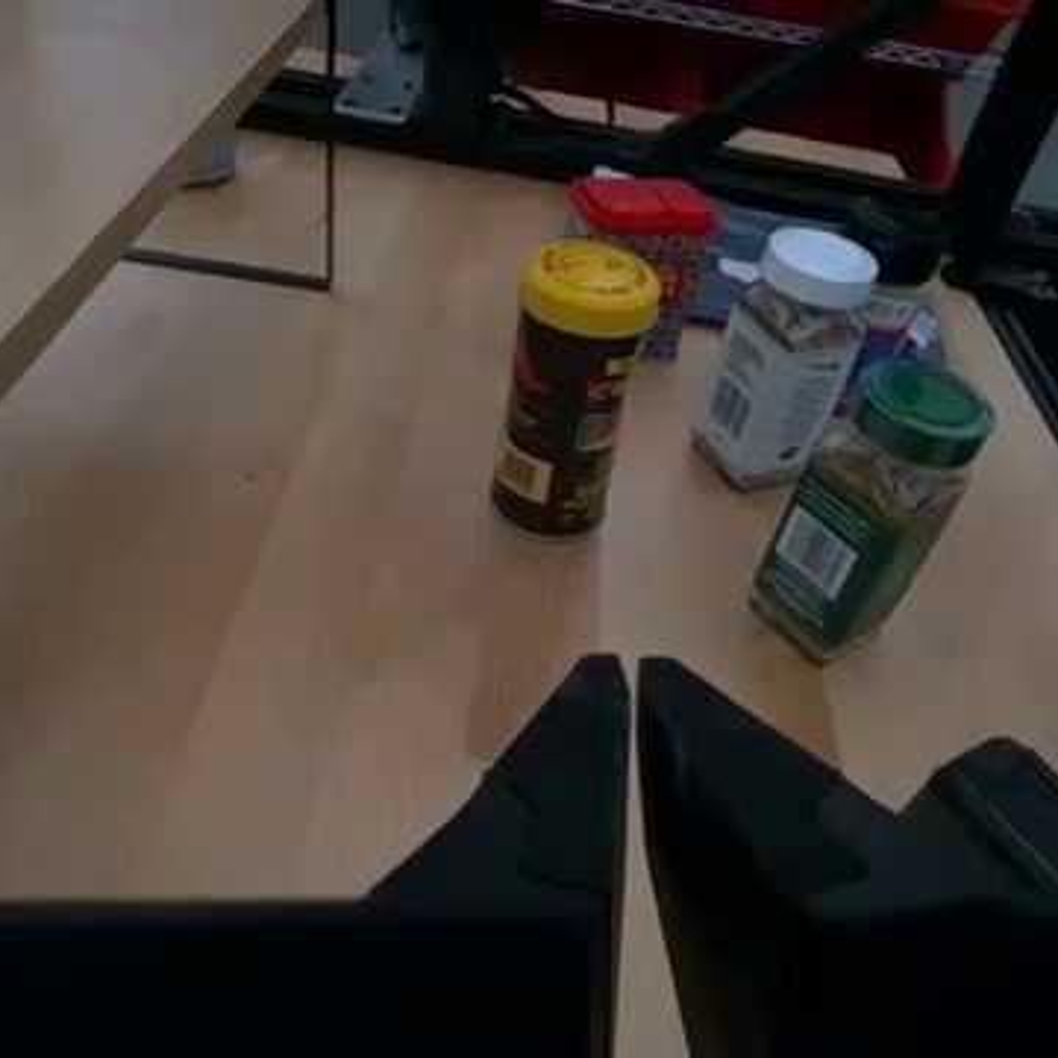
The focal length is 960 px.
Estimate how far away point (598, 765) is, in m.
0.077
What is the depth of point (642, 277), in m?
0.335
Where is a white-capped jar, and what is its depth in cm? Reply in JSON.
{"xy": [792, 336], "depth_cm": 38.2}
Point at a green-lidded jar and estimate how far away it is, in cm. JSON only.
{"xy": [883, 483], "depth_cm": 30.9}
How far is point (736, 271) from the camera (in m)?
0.578
